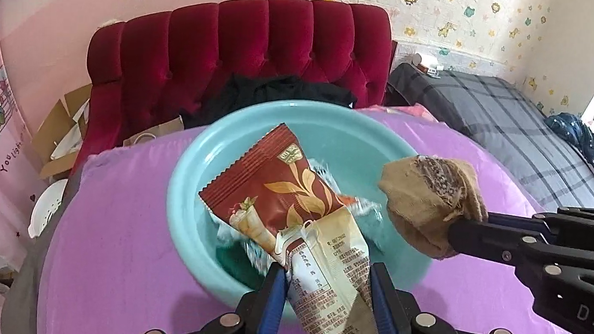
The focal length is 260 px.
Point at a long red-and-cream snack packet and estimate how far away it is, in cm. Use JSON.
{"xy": [287, 202], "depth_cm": 11.4}
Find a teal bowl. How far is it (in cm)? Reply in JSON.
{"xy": [183, 180], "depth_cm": 22.4}
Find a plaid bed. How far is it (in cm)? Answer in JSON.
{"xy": [523, 120], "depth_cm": 119.4}
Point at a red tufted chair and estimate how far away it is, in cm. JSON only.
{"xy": [245, 47], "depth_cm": 79.2}
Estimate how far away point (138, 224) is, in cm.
27.5
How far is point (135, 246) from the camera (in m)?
0.257
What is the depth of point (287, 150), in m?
0.121
